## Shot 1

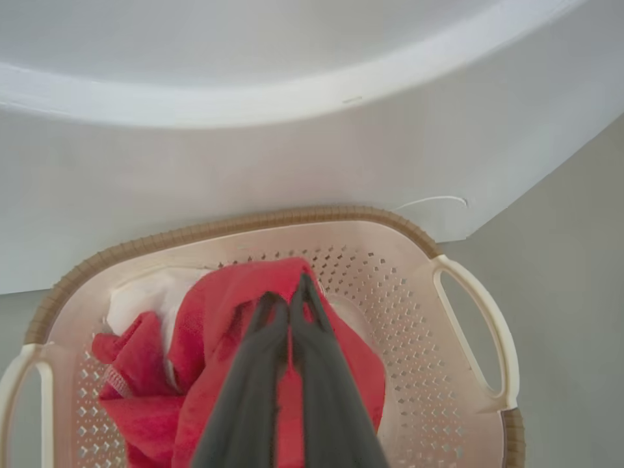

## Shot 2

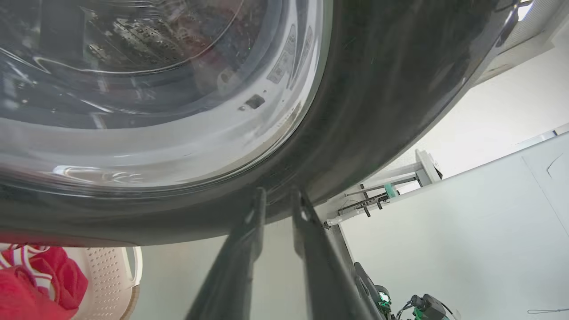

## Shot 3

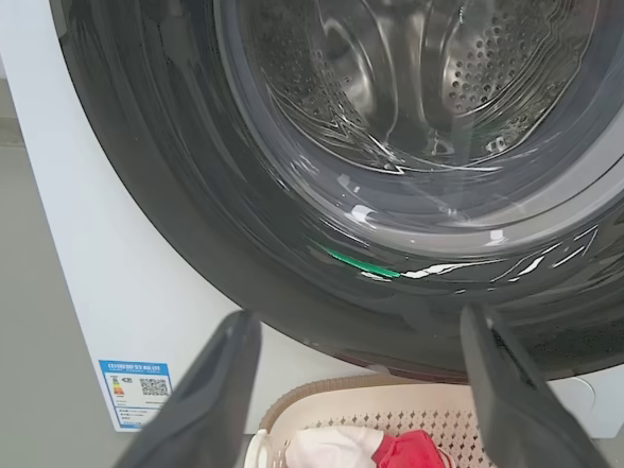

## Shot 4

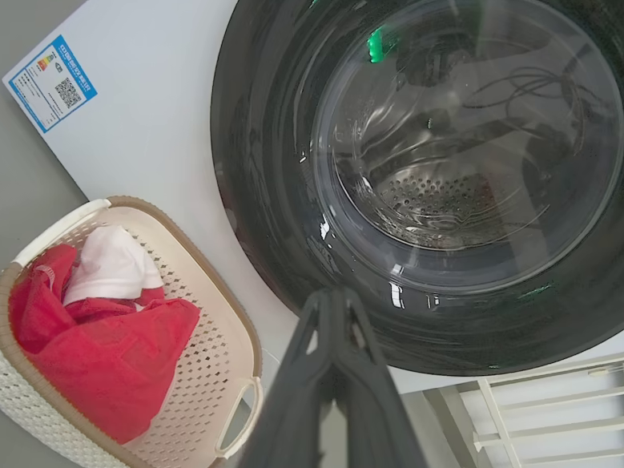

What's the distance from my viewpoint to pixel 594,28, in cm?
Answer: Roughly 27.7 cm from the viewpoint.
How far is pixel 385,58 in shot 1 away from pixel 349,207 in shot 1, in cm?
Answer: The distance is about 11.5 cm.
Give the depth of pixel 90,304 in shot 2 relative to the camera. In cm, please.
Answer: Roughly 34.5 cm from the viewpoint.
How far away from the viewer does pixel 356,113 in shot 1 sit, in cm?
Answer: Approximately 17.0 cm.
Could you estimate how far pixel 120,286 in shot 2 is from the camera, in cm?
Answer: 34.8 cm from the camera.
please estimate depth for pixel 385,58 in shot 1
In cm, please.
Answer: Around 15.8 cm.
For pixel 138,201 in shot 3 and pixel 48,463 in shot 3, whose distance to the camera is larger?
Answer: Pixel 48,463 in shot 3 sits farther back.
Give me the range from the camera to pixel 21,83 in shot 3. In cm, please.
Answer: 37.5 cm.
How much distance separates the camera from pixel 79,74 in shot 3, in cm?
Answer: About 33.7 cm from the camera.
